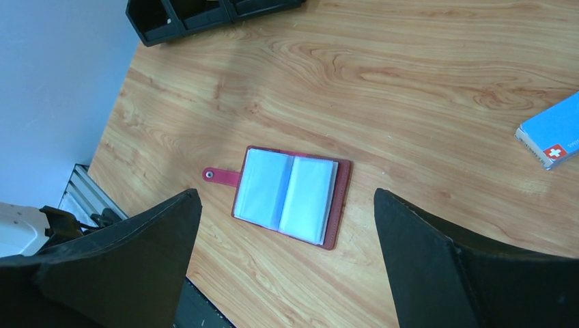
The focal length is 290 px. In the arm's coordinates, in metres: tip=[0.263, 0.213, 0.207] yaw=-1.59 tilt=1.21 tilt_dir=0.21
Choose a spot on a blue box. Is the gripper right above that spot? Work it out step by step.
Blue box: pixel (547, 133)
Spot straight below the gripper: (378, 220)
Offset right in the image ≈ 0.143 m
Offset up in the image ≈ 0.058 m
Image right, in the arm's axes = (cos(yaw), sin(yaw)) = (cos(-1.59), sin(-1.59)) = (-0.019, -1.000)
Image up, in the arm's axes = (-sin(yaw), cos(yaw)) = (1.000, -0.019)
Move = offset right × image right + offset up × image up = 0.143 × (-0.019, -1.000) + 0.058 × (1.000, -0.019) = (0.055, -0.144) m
Goal = tip + move = (0.263, 0.213) + (0.055, -0.144) = (0.318, 0.069) m
Length of the move = √(0.055² + (-0.144)²) = 0.154 m
Lined up (within 0.02 m)? 0.154 ≥ 0.02, so no
